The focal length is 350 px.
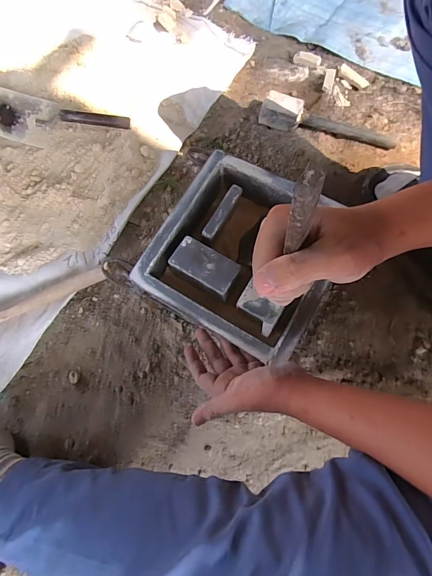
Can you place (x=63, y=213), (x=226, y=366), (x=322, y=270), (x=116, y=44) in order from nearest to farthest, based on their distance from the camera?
(x=322, y=270) → (x=226, y=366) → (x=63, y=213) → (x=116, y=44)

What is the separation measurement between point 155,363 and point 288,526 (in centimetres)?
32.1

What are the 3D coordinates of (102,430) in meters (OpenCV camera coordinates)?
(-0.174, 0.213, 0.562)

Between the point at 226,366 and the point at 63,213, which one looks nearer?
the point at 226,366

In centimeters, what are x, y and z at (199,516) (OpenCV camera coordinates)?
(-1.6, 20.7, 34.8)

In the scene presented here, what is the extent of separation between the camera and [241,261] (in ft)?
1.787

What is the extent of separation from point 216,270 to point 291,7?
2.277 feet

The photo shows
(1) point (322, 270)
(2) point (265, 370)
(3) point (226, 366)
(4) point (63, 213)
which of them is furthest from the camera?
(4) point (63, 213)

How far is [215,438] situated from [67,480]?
0.216 metres

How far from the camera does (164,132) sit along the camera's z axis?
67.1 cm

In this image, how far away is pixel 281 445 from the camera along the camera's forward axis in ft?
1.836

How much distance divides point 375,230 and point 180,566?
320 millimetres

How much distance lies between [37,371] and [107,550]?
0.320 meters

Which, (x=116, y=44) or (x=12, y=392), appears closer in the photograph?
(x=12, y=392)

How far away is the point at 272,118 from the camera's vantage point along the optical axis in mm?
663

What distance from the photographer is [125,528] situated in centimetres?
36.5

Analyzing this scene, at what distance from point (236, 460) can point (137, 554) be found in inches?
9.08

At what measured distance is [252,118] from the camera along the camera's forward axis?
691 millimetres

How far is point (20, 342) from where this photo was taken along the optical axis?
57.3 cm

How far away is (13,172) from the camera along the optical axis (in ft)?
2.151

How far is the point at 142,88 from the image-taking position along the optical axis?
70.6 centimetres

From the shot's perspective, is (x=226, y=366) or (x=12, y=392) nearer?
(x=226, y=366)

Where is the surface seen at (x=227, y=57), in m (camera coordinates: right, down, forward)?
(0.025, -0.513, 0.730)
